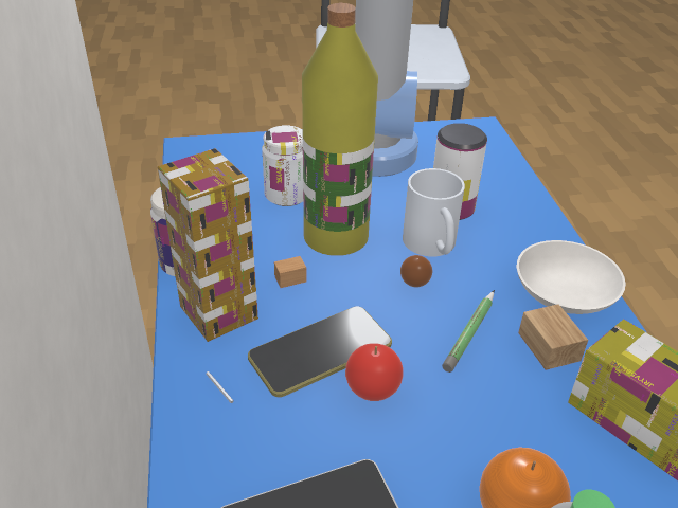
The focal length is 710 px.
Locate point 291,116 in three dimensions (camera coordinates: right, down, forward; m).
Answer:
(-0.184, -0.534, 2.755)

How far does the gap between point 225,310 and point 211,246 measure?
3.77 inches

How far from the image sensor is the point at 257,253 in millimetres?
927

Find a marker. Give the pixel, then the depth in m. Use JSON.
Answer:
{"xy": [467, 333], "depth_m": 0.803}

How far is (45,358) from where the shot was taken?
0.69 m

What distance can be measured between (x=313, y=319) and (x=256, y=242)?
0.16 metres

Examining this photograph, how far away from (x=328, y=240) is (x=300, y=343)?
171 millimetres

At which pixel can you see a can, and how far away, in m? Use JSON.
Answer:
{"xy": [462, 159], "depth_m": 0.925}

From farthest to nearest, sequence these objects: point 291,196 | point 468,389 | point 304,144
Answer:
1. point 291,196
2. point 304,144
3. point 468,389

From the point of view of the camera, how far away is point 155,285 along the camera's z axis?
197.9cm

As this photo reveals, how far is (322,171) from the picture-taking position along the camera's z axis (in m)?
0.85

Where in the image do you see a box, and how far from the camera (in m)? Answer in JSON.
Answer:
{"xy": [211, 241], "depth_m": 0.724}

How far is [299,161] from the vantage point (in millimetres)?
964

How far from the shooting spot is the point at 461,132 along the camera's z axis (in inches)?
37.03

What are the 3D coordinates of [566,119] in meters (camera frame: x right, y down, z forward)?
(0.897, -0.533, 2.791)

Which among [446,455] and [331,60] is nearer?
[446,455]

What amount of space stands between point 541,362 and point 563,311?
6.5 centimetres

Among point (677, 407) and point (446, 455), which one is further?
point (446, 455)

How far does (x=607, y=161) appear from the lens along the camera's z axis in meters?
2.55

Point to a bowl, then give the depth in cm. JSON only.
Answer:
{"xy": [570, 276], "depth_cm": 89.8}

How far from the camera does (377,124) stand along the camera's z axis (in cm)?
103.6
